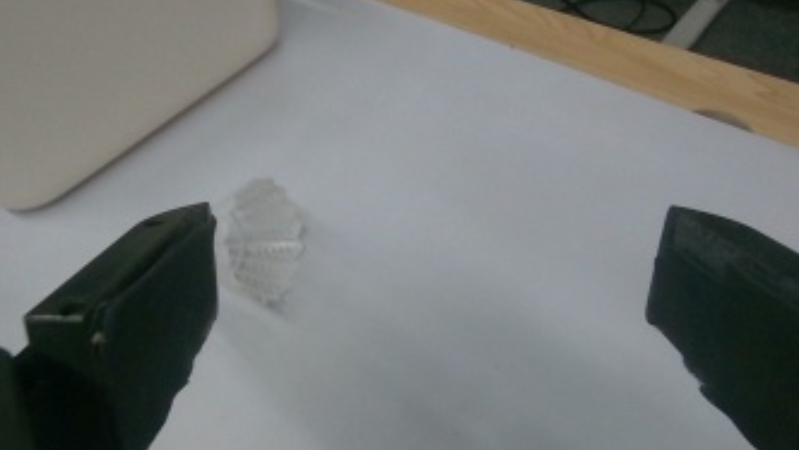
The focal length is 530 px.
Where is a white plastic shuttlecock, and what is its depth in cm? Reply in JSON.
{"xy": [258, 241], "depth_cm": 28.3}
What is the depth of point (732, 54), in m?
1.362
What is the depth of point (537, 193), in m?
0.313
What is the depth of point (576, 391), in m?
0.239
